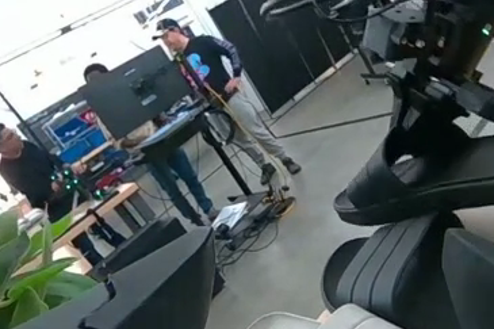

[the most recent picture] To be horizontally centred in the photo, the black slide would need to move left.
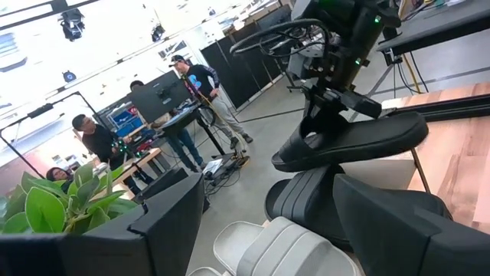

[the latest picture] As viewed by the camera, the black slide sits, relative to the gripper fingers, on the right.
